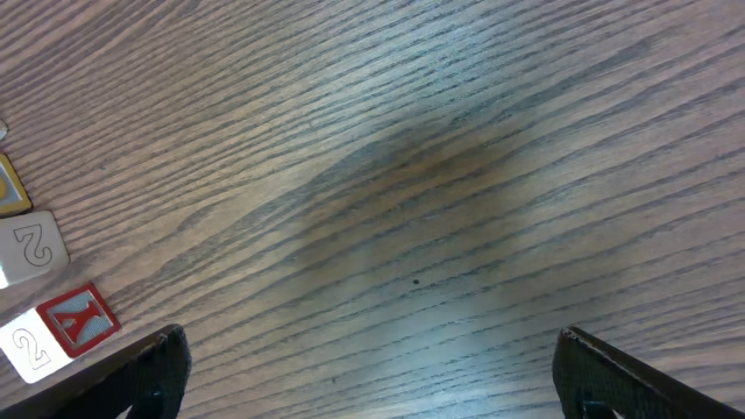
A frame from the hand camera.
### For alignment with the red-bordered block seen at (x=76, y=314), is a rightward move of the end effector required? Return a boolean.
False

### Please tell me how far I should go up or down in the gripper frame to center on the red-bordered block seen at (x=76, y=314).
Down by 5.1 cm

